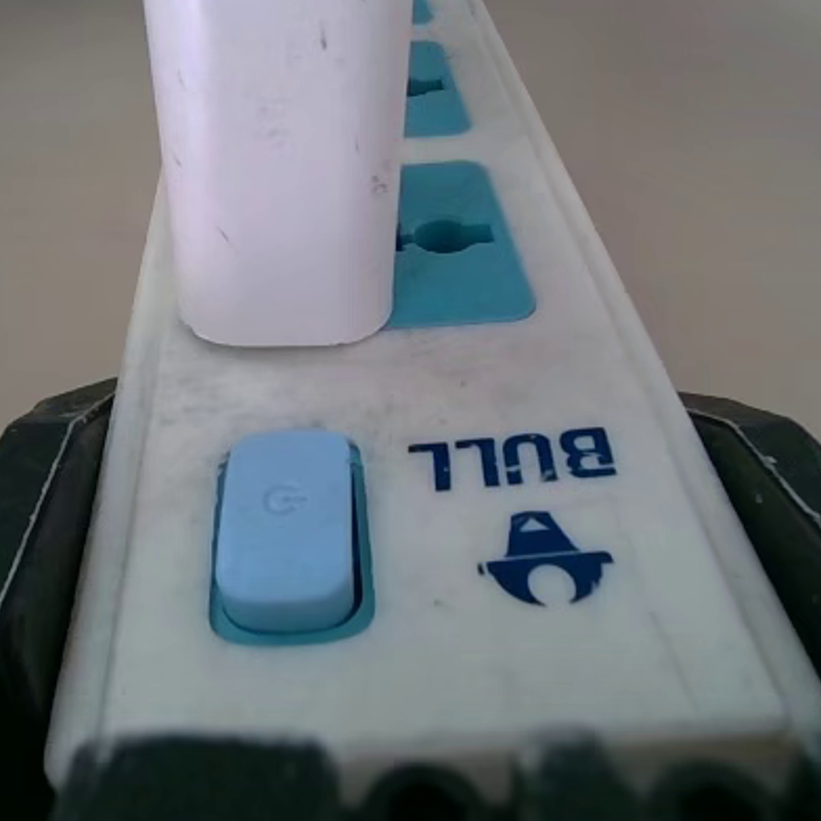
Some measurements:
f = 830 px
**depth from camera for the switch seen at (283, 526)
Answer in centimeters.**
approx. 6.7 centimeters

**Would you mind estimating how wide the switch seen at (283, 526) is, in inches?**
approx. 0.4 inches

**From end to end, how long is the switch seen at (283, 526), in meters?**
approx. 0.017 meters

